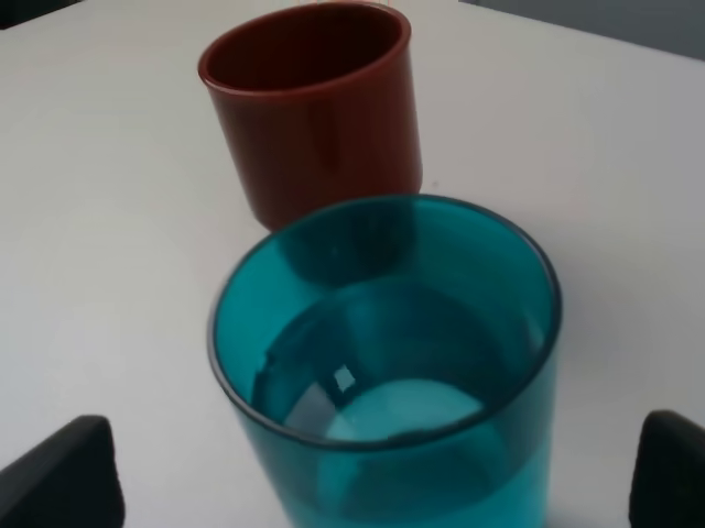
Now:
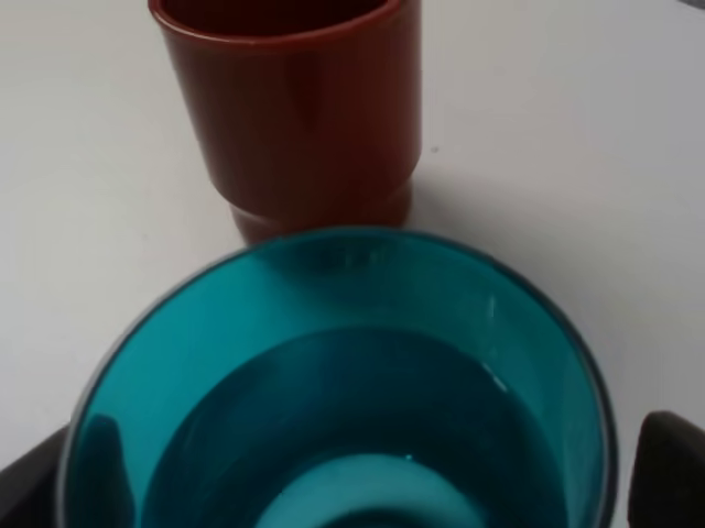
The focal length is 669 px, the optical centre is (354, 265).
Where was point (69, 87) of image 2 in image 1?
[119, 159]
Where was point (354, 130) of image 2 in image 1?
[365, 160]
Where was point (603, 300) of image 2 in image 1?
[587, 289]
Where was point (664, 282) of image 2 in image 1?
[638, 270]
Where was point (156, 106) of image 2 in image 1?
[195, 168]
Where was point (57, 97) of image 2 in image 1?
[109, 168]
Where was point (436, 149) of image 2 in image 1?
[437, 182]
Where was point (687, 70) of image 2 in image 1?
[648, 101]
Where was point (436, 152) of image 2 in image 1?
[437, 185]
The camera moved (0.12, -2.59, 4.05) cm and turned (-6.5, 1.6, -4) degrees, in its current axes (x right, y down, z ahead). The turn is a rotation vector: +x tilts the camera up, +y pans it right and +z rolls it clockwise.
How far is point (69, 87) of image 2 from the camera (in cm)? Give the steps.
Same point in image 1: (119, 159)
Lens distortion: small
Without the rotation = (119, 159) rotated by (6.5, -1.6, 4) degrees = (102, 60)
Parallax in x = 102 - 69 = 33 px
Pixels from centre = 102 - 354 = -252 px
Depth = (focal length · move right - pixels from centre · move ahead) / parallax = (669 · 0.12 - (-252) · 4.05) / 33 = (80.28 - (-1020.6)) / 33 = 1100.88 / 33 = 33.4 cm
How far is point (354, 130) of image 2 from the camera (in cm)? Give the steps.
Same point in image 1: (365, 160)
Lens distortion: small
Without the rotation = (365, 160) rotated by (6.5, -1.6, 4) degrees = (357, 81)
Parallax in y = 81 - 130 = -49 px
Pixels from centre = 81 - 265 = -184 px
Depth = (focal length · move down - pixels from centre · move ahead) / parallax = (669 · (-2.59) - (-184) · 4.05) / (-49) = (-1732.71 - (-745.2)) / (-49) = -987.51 / (-49) = 20.2 cm
